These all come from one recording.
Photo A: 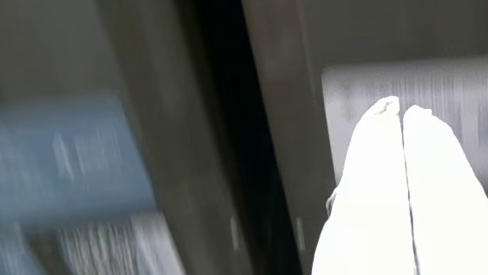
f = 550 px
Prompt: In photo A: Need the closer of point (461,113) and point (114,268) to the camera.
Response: Going with point (461,113).

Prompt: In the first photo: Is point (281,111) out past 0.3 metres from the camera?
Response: yes

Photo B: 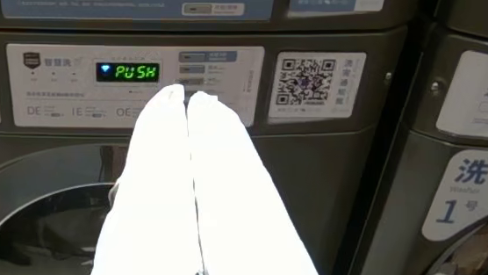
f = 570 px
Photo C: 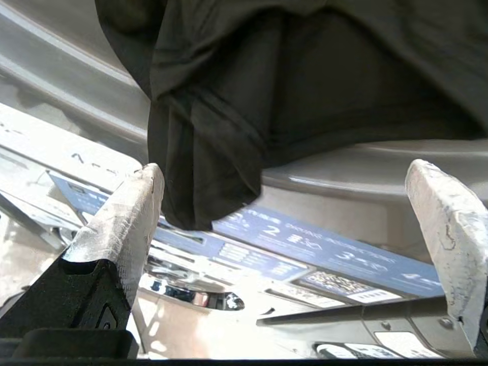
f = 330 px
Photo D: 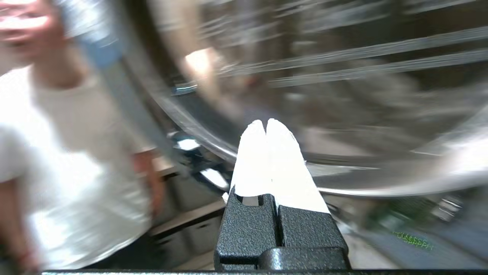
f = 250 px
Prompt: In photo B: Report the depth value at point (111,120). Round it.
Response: Its depth is about 0.66 metres.

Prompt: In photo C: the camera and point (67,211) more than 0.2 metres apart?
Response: yes

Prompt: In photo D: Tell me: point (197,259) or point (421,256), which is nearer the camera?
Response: Point (421,256) is nearer the lens.

